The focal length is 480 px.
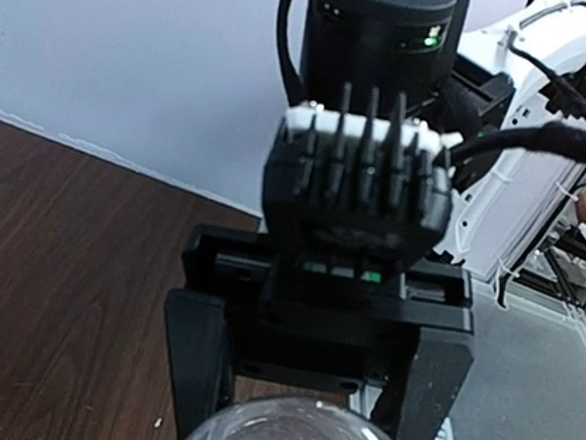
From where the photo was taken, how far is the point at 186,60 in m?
0.627

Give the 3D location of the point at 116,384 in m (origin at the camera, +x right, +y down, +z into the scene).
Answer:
(-0.157, 0.145, 0.386)

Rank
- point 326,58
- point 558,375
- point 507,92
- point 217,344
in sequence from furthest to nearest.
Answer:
point 558,375
point 507,92
point 326,58
point 217,344

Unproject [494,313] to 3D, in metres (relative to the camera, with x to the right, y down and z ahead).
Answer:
(0.328, 0.151, 0.717)

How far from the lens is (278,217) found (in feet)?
0.315

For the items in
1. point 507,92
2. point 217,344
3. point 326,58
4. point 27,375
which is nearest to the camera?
point 217,344

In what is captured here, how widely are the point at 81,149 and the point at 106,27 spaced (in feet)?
0.607

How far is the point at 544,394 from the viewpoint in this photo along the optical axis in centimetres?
59.3

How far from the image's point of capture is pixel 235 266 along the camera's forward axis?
15.7 cm

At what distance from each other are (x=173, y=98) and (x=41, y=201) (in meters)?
0.241

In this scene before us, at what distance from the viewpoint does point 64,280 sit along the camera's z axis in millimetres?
454

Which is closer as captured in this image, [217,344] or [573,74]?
[217,344]

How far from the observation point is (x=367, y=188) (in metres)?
0.082

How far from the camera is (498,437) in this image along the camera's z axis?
49.6cm

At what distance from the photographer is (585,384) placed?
651 mm

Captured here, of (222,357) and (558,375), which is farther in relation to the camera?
(558,375)

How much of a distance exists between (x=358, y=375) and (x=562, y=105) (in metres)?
0.362

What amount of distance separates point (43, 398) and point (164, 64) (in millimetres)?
468

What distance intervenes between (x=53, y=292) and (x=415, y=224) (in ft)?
1.461

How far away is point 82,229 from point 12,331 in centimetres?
17.1

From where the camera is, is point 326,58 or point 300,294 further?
point 326,58

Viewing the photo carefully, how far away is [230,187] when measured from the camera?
72.7 cm

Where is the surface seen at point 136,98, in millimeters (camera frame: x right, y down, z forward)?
(-230, -179, 660)
